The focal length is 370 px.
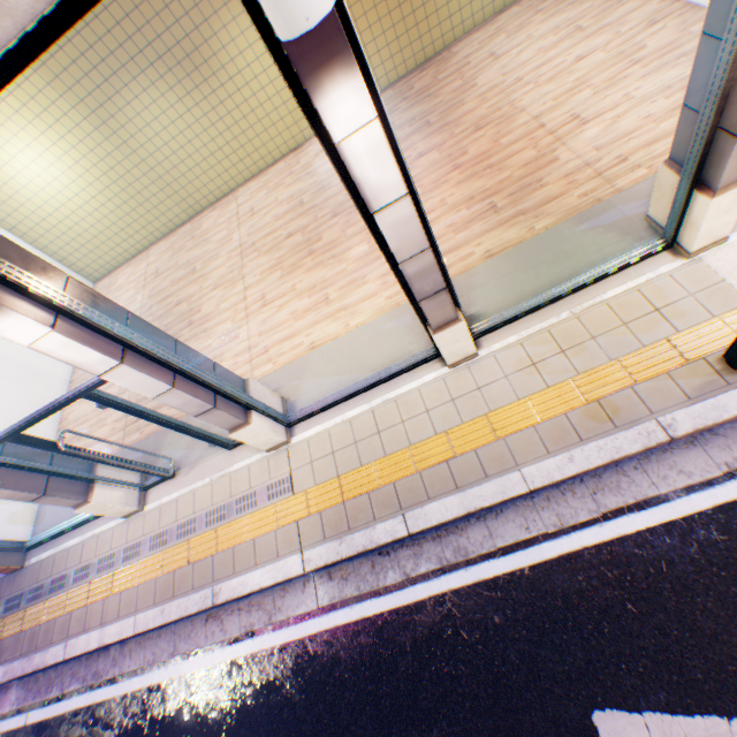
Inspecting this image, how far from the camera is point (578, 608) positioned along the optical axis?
11.2ft

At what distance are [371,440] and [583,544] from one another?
2.51 m

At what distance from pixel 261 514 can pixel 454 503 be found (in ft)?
8.61

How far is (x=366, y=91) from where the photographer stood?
6.95 feet

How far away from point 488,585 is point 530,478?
117cm

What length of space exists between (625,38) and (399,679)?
9763 mm

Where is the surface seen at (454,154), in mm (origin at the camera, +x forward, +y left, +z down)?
(6625, -1542, -3840)

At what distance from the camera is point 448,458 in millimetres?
4281

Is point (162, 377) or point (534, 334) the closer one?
point (162, 377)

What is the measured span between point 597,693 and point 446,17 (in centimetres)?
1125

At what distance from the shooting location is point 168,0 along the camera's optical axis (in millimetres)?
6664

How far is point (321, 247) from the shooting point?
707cm

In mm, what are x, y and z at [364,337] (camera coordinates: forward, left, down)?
(5621, 61, -465)

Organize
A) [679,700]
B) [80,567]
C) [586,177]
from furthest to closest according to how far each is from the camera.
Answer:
[80,567], [586,177], [679,700]

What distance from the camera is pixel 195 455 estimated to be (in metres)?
6.04

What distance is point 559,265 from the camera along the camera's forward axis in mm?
4785

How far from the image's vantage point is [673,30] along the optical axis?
18.8ft

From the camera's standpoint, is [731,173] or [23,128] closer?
[731,173]

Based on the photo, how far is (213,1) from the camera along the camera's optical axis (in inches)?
268

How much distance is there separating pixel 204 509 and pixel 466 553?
380cm

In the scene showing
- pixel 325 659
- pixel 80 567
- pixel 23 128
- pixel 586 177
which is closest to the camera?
pixel 325 659

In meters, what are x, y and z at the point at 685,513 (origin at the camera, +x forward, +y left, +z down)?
(3.38, -2.91, 1.33)
